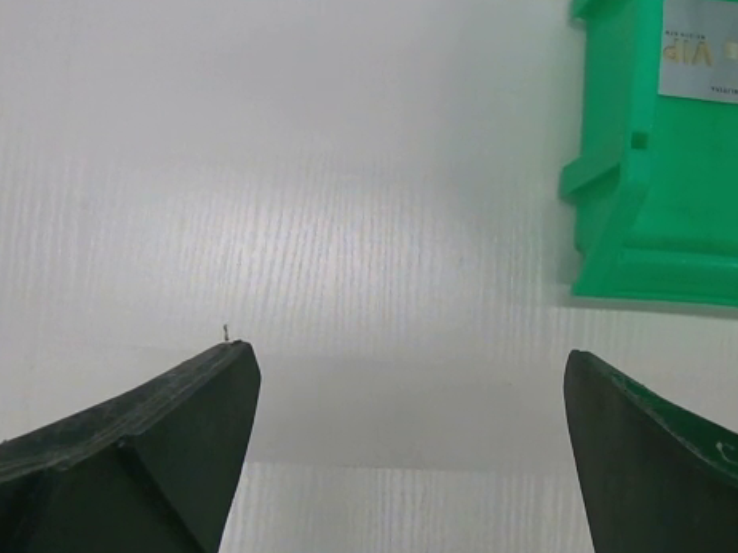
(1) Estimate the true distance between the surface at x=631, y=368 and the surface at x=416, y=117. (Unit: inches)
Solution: 6.4
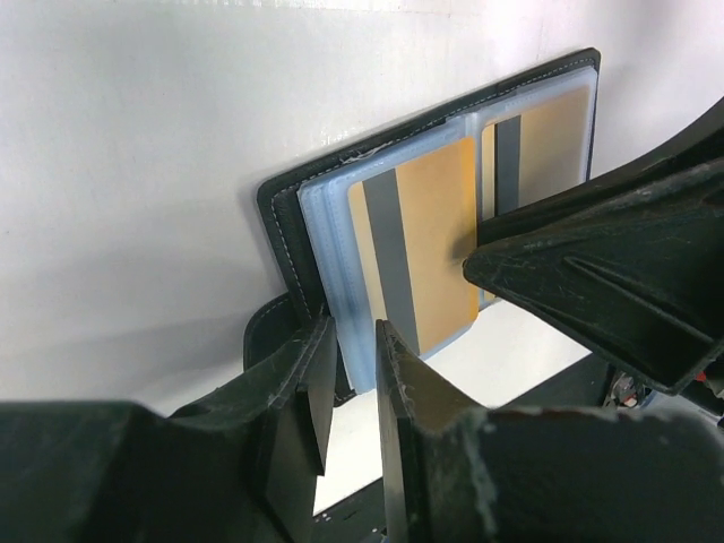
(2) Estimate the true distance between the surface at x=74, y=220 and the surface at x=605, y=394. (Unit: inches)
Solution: 15.7
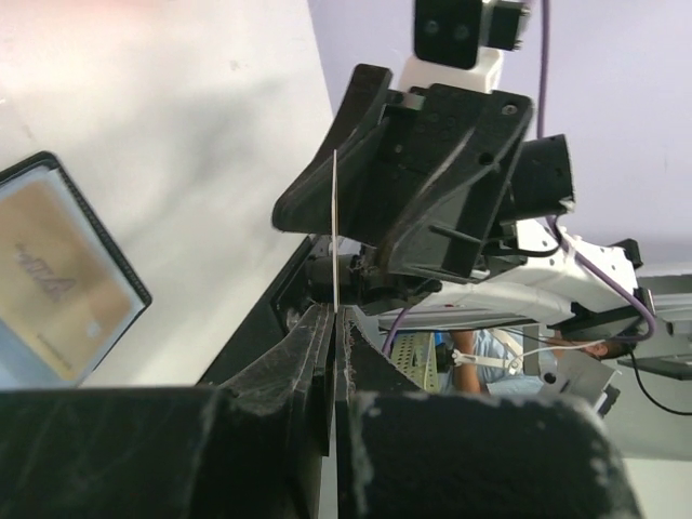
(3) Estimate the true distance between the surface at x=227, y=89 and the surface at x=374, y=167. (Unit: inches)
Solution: 8.5
